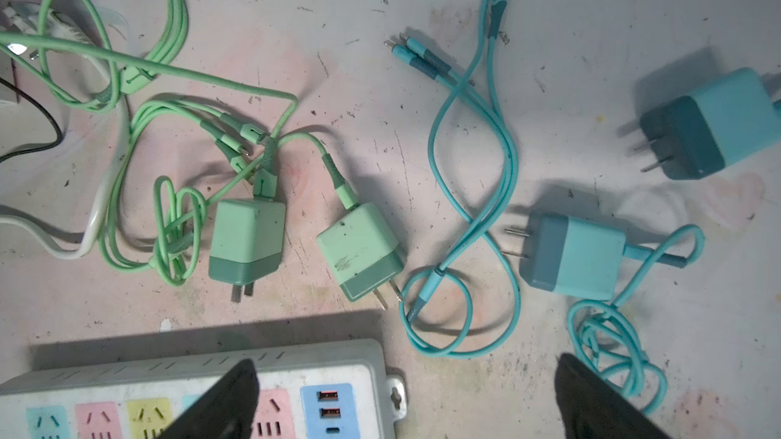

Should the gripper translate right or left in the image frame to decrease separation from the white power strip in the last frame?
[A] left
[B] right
[A] left
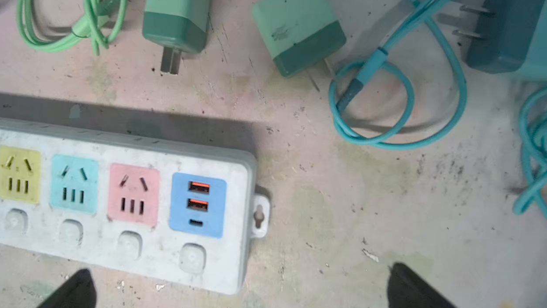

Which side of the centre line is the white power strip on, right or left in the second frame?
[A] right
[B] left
[B] left
